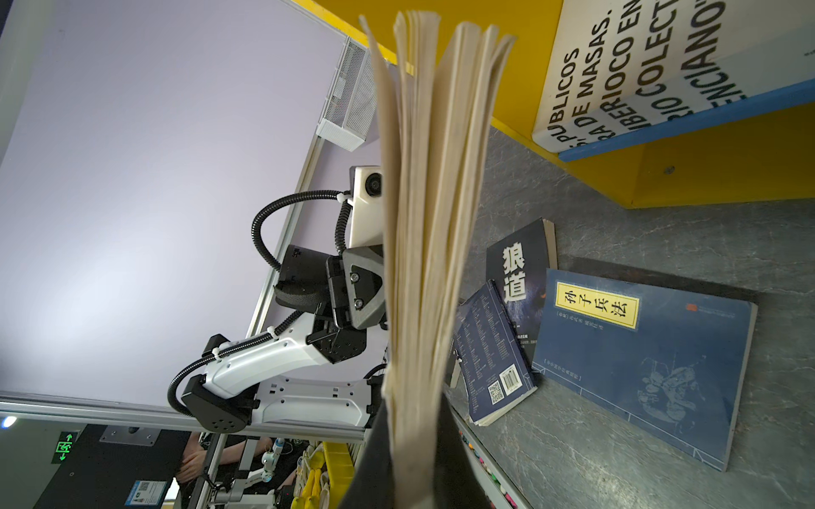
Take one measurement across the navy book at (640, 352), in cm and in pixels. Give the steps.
Actual size ≈ 12.8 cm
Edge pixels: (627, 420), (653, 286)
Size in pixels = √((653 - 627)² + (420 - 286)²) = 136 px
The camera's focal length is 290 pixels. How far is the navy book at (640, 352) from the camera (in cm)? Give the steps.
Distance from the camera = focal length × actual size / size in pixels = 290 × 12.8 / 136 = 27.3 cm
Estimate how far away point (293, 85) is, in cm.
74.3
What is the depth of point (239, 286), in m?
0.73
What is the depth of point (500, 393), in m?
0.42
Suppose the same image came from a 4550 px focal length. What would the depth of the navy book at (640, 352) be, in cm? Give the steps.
Distance from the camera = focal length × actual size / size in pixels = 4550 × 12.8 / 136 = 428.2 cm
